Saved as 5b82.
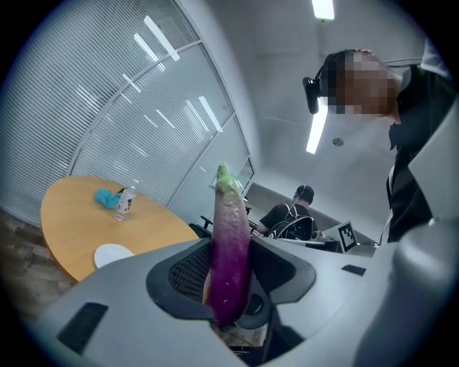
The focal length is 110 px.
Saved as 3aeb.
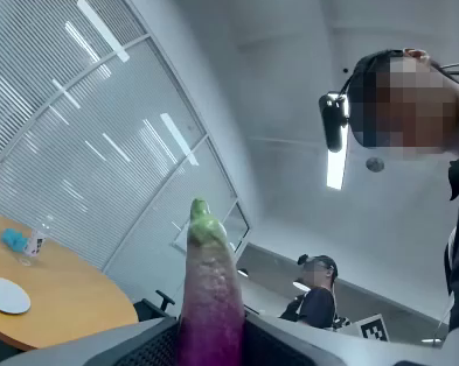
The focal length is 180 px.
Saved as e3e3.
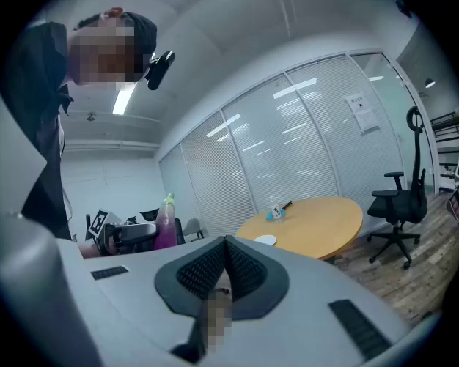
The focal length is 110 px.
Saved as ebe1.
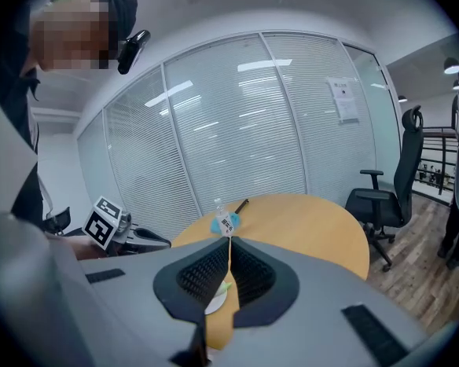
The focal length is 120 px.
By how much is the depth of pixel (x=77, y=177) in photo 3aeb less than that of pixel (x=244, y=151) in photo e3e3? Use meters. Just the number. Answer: 0.54
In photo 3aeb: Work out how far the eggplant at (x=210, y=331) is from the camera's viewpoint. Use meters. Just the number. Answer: 0.07
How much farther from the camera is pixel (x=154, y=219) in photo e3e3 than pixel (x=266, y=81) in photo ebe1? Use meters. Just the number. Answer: 0.37
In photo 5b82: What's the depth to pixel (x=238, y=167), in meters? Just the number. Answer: 2.33
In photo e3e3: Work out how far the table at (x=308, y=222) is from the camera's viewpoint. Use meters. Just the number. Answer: 0.64
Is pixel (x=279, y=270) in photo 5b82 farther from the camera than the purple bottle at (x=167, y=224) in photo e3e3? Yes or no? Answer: no
